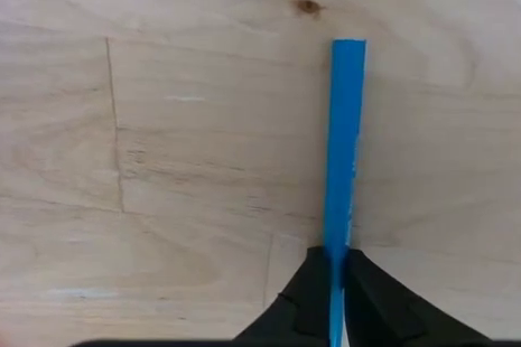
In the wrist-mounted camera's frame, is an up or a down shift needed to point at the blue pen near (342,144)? up
